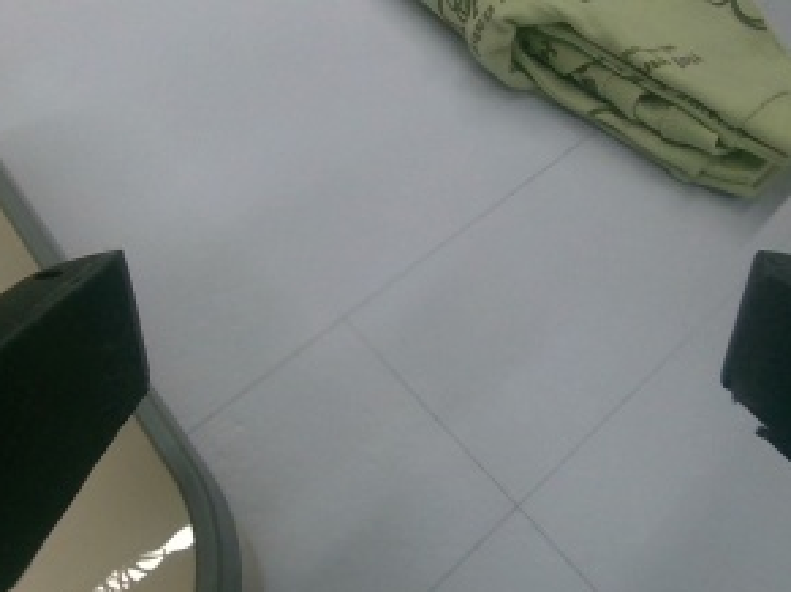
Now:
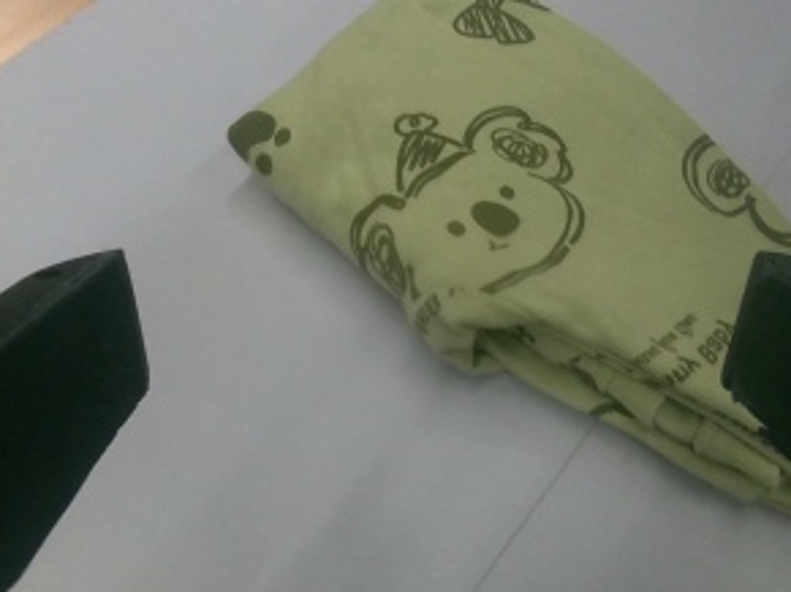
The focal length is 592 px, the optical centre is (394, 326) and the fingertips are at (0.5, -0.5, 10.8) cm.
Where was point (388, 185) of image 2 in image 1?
out of view
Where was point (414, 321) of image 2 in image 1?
[472, 35]
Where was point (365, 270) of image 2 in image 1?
[441, 11]
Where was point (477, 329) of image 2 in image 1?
[517, 27]
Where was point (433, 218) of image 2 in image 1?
out of view
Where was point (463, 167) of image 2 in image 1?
out of view
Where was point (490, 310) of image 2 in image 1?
[529, 9]
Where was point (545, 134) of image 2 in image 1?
out of view
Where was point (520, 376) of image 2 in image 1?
[542, 87]
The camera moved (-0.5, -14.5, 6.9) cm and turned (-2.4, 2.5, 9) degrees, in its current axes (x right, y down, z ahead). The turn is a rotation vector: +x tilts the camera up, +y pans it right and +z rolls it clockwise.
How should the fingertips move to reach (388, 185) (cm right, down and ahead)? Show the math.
In image 1: out of view, so can't triangulate
Estimated depth ≈ 19.8 cm
Right of the camera = (x - centre x) × depth / focal length = (388 - 394) × 19.8 / 592 = -0.2 cm
Down from the camera = (y - centre y) × depth / focal length = (185 - 326) × 19.8 / 592 = -4.7 cm
From the fingertips = (right, down, depth) - fingertips = (-0.2, -4.7, 19.8) - (0.5, -0.5, 10.8) = (-0.7, -4.2, 9.0) cm
Would the fingertips close on that exact spot? no
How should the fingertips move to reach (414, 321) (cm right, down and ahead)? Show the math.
In image 1: (472, 35)
Lens distortion: small
With the camera's turn undone = (472, 35) rotated by (2.4, -2.5, -9) degrees = (398, -2)
Disparity in y = -2 - 321 = -323 px
Pixels from centre = -2 - 326 = -328 px
Depth = (focal length × move down - pixels from centre × move ahead) / disparity = (592 × (-14.5) - (-328) × 6.9) / (-323) = (-8584 - (-2263.2)) / (-323) = -6320.8 / (-323) = 19.6 cm
Right of the camera = (x - centre x) × depth / focal length = (414 - 394) × 19.6 / 592 = 0.7 cm
Down from the camera = (y - centre y) × depth / focal length = (321 - 326) × 19.6 / 592 = -0.2 cm
From the fingertips = (right, down, depth) - fingertips = (0.7, -0.2, 19.6) - (0.5, -0.5, 10.8) = (0.2, 0.3, 8.8) cm
Would the fingertips close on that exact spot? no
